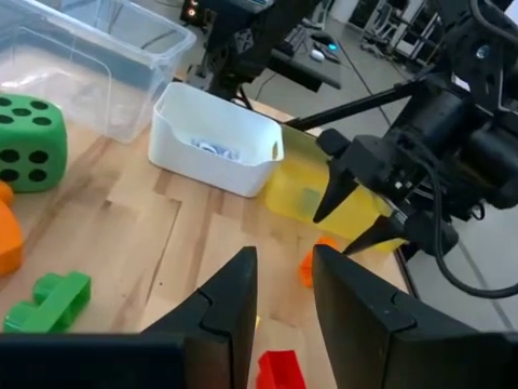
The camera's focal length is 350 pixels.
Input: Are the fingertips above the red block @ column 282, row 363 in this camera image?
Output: Yes.
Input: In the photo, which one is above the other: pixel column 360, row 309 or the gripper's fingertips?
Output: The gripper's fingertips appear above pixel column 360, row 309 in the photo.
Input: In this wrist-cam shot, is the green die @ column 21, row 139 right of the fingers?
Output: no
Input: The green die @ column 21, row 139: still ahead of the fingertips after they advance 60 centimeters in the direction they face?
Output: no
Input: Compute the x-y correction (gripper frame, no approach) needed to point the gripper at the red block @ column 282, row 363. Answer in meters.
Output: It's 0.013 meters to the right and 0.193 meters down.
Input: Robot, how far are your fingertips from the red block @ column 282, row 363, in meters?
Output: I estimate 0.244 meters.
